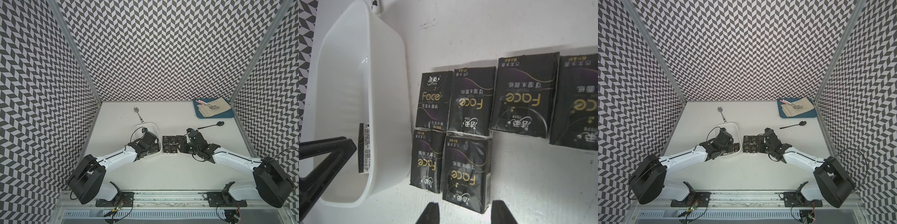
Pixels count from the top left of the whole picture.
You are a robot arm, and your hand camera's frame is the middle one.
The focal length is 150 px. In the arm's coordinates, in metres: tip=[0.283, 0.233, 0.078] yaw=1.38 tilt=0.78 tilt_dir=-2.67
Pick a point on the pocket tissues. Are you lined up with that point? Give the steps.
Pocket tissues: at (431, 101)
Spot straight below the gripper: (486, 186)
Offset right in the image: about -0.058 m
Offset up in the image: about 0.076 m
Image right, in the arm's axes = (cos(yaw), sin(yaw)) = (cos(1.38), sin(1.38)) = (0.190, 0.982)
Image up, in the arm's axes = (-sin(yaw), cos(yaw)) = (-0.982, 0.190)
Move = offset right * image right + offset up * image up = -0.058 * (0.190, 0.982) + 0.076 * (-0.982, 0.190) = (-0.086, -0.043) m
Goal = tip + move = (0.283, 0.233) + (-0.086, -0.043) = (0.197, 0.190) m
Distance to move = sqrt((-0.086)^2 + (-0.043)^2) = 0.096 m
Lined up (within 0.02 m)? 0.096 >= 0.02, so no
